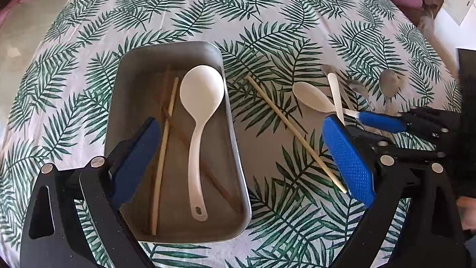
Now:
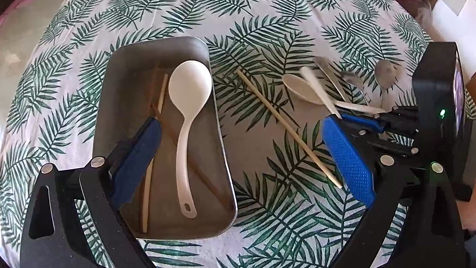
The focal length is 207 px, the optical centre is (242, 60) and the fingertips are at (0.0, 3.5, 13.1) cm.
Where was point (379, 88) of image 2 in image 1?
[383, 97]
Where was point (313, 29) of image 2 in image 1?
[321, 37]
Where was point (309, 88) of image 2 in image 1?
[316, 96]
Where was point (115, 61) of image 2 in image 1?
[125, 63]
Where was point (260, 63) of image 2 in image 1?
[269, 69]
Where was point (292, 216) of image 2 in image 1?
[299, 219]
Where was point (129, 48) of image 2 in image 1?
[139, 50]
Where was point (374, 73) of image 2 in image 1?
[379, 82]
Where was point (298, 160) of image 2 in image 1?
[305, 165]
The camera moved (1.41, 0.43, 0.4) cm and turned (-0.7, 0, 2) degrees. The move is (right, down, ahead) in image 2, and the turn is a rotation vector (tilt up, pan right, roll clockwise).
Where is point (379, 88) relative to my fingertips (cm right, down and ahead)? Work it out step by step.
In image 1: (383, 97)
Lens distortion: too large to triangulate
Estimated depth ≈ 26.6 cm
Right of the camera ≈ 21.1 cm
Down from the camera ≈ 4.4 cm
From the fingertips = (right, down, depth) - fingertips = (21.1, 4.4, 26.6) - (0.0, 3.5, 13.1) = (21.1, 0.9, 13.5) cm
Between the fingers? no
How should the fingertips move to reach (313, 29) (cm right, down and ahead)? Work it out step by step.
In image 1: (321, 37)
Lens distortion: small
With the camera's turn undone = (321, 37) rotated by (0.7, 0, -2) degrees = (320, 32)
Shift in x = 320 - 313 = 7 px, too small to triangulate
Estimated depth ≈ 34.6 cm
Right of the camera ≈ 12.5 cm
Down from the camera ≈ -5.4 cm
From the fingertips = (right, down, depth) - fingertips = (12.5, -5.4, 34.6) - (0.0, 3.5, 13.1) = (12.5, -8.9, 21.5) cm
Between the fingers? no
